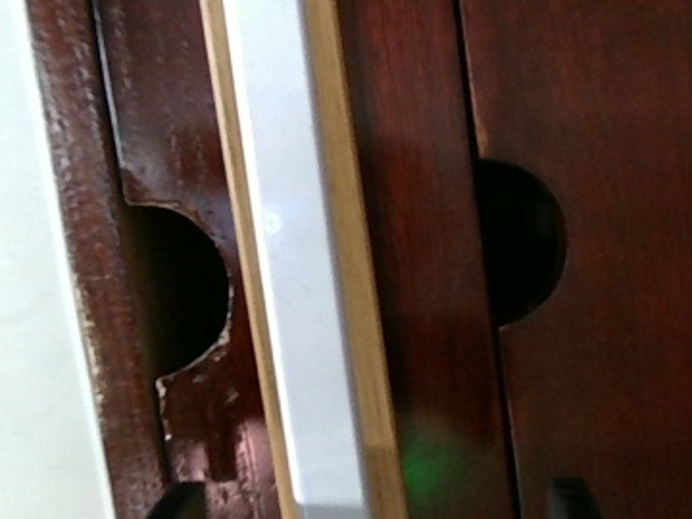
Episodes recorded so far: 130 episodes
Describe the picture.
A close, tilted view of glossy dark reddish-brown wooden panels with two rounded cutouts, and a long white bar edged with light brown strips running between them.
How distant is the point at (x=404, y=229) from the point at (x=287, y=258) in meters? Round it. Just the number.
0.04
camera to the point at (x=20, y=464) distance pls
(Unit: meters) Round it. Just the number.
0.18
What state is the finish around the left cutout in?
Chipped and worn
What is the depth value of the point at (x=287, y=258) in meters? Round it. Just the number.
0.14
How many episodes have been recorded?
130 episodes
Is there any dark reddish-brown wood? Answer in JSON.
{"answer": "yes"}
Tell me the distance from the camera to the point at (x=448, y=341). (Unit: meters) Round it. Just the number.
0.17
